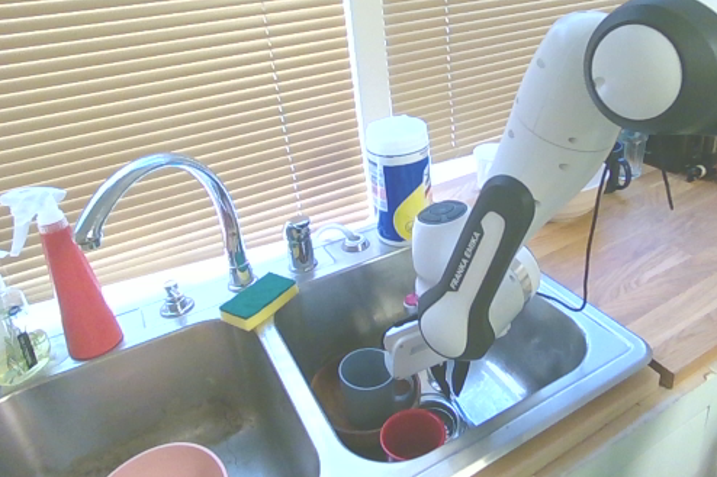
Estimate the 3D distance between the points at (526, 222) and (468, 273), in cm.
9.4
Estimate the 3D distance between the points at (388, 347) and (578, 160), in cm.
41.7
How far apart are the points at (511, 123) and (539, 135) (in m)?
0.042
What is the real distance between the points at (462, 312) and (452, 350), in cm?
5.2
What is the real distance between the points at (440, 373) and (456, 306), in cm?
28.2
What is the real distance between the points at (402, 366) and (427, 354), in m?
0.039
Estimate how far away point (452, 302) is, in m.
0.639
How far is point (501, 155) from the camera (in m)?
0.593
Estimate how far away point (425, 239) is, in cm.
74.2
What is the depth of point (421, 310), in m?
0.676
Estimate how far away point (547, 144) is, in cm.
55.5
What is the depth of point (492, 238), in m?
0.589
